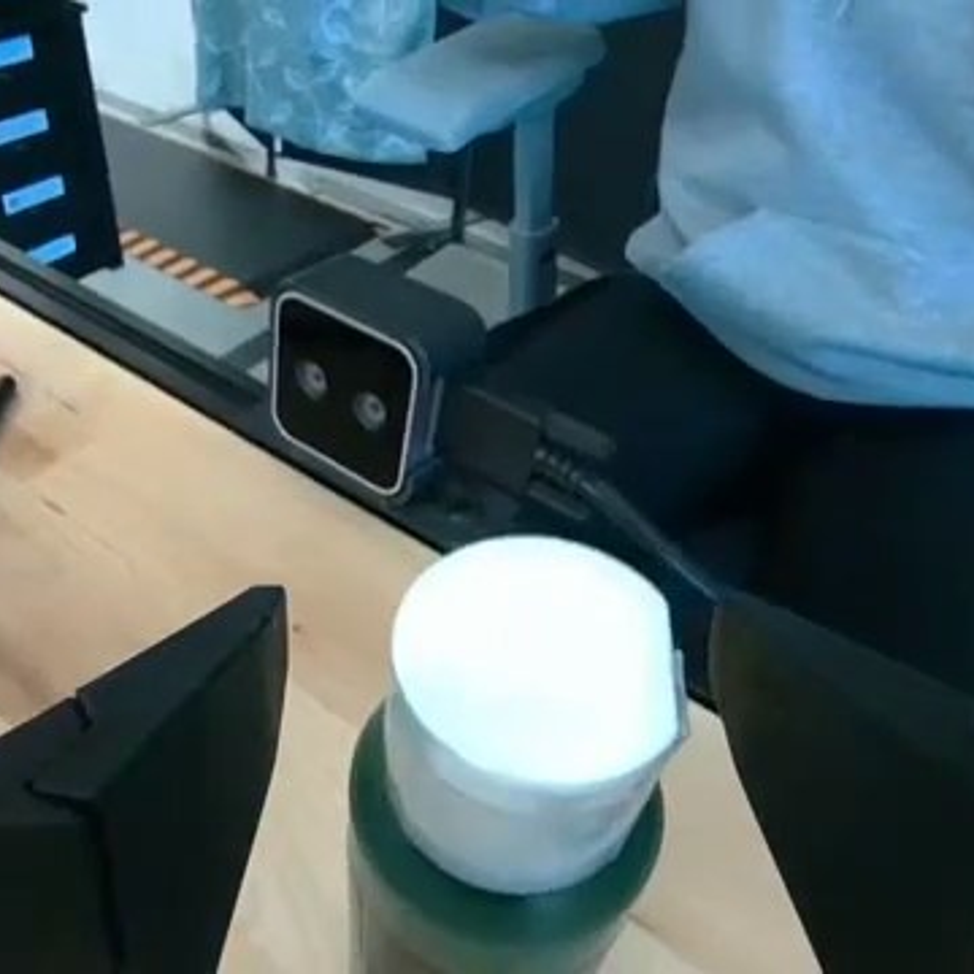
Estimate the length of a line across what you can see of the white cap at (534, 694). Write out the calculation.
Actual span ≈ 3.2 cm
Edges: (534, 539), (534, 891)
Span in pixels = 891 - 539 = 352 px
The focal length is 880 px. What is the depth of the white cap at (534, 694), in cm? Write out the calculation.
Distance = focal length · actual span / span in pixels = 880 · 3.2 / 352 = 8.0 cm
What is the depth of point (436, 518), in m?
0.218
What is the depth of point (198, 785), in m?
0.075
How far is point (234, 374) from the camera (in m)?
0.265
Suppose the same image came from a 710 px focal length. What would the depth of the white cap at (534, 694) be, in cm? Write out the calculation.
Distance = focal length · actual span / span in pixels = 710 · 3.2 / 352 = 6.5 cm
